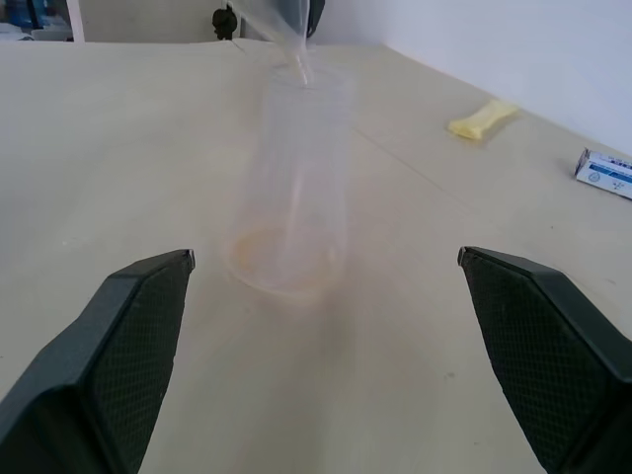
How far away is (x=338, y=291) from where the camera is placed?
0.889 ft

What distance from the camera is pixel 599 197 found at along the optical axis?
48.4 centimetres

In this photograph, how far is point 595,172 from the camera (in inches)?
19.74

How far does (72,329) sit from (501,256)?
0.284 feet

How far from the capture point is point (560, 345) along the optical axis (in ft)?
0.212

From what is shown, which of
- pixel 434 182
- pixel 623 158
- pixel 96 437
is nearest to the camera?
pixel 96 437

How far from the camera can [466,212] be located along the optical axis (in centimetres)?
38.7

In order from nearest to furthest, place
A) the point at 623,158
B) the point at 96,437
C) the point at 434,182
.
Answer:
the point at 96,437 → the point at 434,182 → the point at 623,158

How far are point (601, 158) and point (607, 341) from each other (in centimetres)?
56.7

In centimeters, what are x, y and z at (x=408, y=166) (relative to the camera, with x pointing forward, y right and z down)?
(44.5, 11.2, -7.9)

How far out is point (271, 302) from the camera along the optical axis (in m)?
0.253

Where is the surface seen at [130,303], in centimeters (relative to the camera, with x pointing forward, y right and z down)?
(6.7, -3.1, 1.2)

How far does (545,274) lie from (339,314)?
187mm

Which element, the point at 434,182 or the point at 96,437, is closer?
the point at 96,437

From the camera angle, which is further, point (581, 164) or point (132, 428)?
point (581, 164)

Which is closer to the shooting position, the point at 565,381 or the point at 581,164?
the point at 565,381

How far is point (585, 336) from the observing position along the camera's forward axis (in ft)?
0.199

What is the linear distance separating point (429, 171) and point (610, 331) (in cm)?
40.4

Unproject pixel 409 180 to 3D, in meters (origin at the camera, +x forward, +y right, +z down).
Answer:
(0.418, 0.106, -0.060)

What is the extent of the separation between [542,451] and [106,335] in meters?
0.077

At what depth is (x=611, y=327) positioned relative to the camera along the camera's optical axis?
6.2cm

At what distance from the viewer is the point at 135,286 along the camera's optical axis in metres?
0.072
